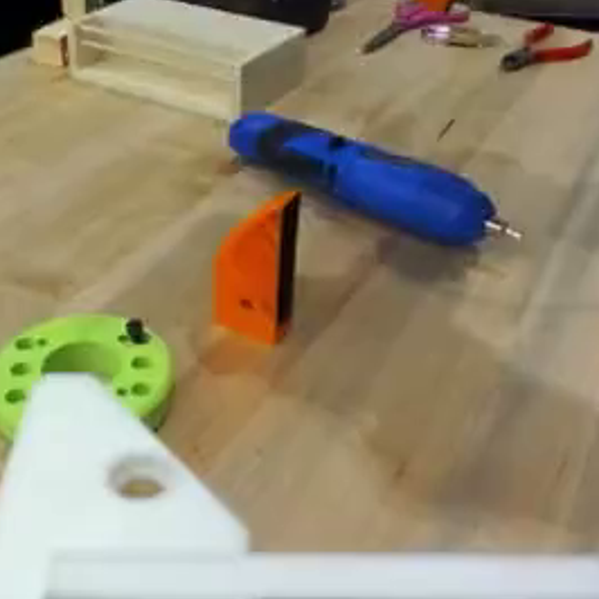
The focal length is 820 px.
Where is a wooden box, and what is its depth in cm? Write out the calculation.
Position in the image: (181, 52)
Endpoints: (68, 32), (295, 81)
Apparent span = √((295 - 68)² + (81 - 32)²) = 232 px
Physical span ≈ 21.2 cm
Depth = focal length · physical span / apparent span = 820 · 21.2 / 232 = 74.9 cm
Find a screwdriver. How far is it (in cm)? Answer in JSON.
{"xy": [365, 179], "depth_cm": 53.5}
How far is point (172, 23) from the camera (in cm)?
73.1
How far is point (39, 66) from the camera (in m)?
0.78
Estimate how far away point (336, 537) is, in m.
0.34
